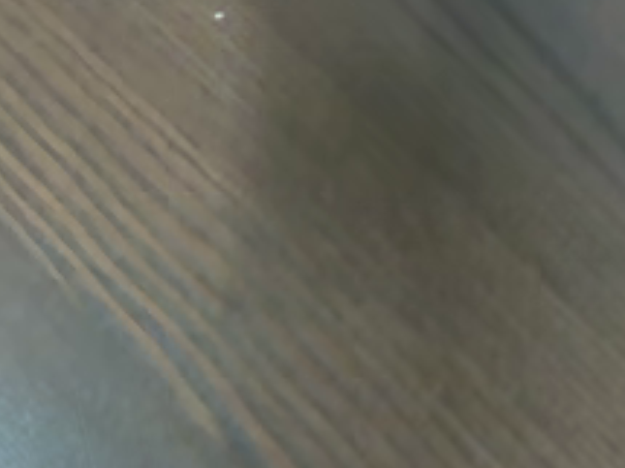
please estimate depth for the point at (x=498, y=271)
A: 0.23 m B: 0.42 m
B

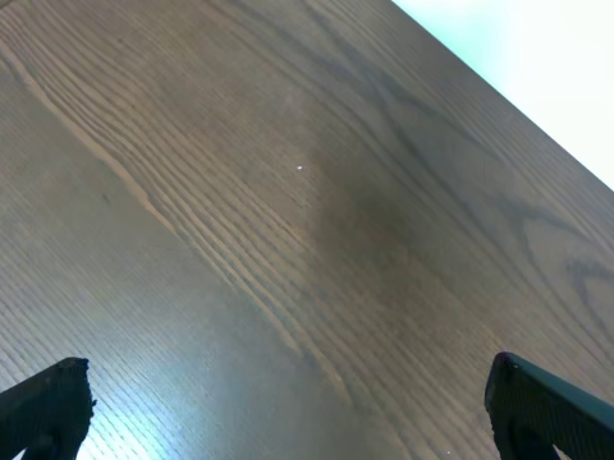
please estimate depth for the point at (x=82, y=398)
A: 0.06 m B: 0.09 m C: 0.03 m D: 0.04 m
B

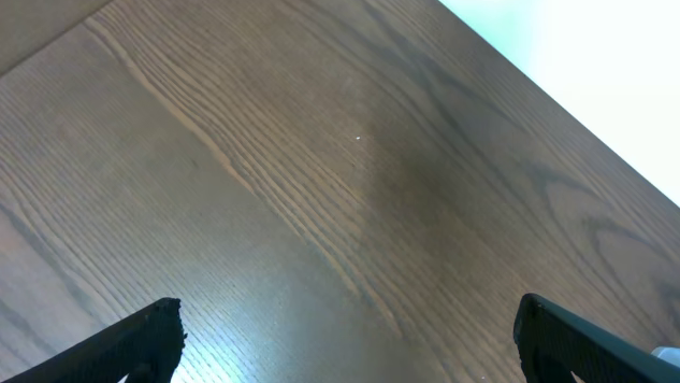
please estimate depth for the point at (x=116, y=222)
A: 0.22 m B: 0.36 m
B

